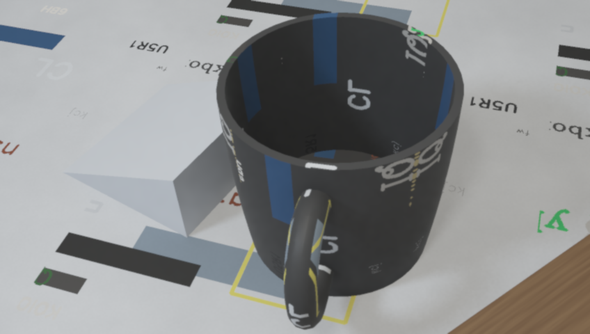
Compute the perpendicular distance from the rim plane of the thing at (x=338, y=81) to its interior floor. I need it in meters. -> 0.065 m
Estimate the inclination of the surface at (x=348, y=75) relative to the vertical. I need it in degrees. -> 3°
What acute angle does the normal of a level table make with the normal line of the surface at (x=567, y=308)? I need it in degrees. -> 0°
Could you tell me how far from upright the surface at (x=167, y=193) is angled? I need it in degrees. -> 0°
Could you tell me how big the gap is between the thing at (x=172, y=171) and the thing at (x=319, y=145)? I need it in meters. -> 0.009 m
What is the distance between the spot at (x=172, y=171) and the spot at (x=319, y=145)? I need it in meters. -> 0.067 m
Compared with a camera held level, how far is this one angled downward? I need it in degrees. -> 46°
